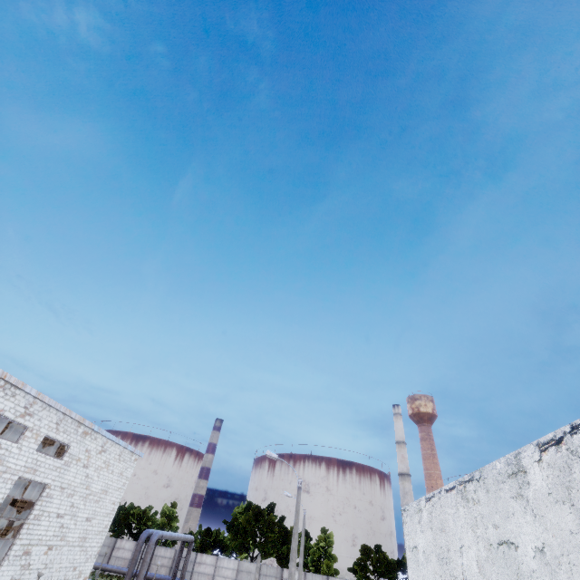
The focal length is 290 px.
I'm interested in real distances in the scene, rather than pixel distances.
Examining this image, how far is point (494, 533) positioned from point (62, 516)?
2910 cm

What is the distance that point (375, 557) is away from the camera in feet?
127

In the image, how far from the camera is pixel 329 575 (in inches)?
1533

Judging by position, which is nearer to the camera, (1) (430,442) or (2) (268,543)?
(2) (268,543)

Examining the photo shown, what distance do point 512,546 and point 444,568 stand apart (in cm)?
488

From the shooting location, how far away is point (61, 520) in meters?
22.0

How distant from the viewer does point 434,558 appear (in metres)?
10.7

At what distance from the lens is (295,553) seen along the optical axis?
51.5 feet

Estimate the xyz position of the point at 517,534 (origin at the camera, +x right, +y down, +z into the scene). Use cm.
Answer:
(504, 542, 644)

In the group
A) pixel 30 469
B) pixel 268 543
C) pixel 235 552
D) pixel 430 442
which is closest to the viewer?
pixel 30 469

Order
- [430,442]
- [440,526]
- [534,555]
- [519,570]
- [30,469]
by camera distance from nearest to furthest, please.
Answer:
[534,555], [519,570], [440,526], [30,469], [430,442]

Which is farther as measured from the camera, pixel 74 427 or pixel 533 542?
pixel 74 427

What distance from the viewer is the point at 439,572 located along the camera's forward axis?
400 inches

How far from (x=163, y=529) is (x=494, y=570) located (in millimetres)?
50230

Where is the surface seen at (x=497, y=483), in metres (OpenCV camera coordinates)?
(5.18, 4.84, 7.25)

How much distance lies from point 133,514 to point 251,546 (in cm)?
1887

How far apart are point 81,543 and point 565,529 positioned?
3359 cm

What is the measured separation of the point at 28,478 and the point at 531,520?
89.3ft

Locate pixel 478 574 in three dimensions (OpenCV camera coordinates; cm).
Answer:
(509, 765, 780)

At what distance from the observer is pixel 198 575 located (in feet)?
123

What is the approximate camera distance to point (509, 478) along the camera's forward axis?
679 cm

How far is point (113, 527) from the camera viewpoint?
1688 inches

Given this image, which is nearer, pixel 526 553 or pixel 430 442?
pixel 526 553
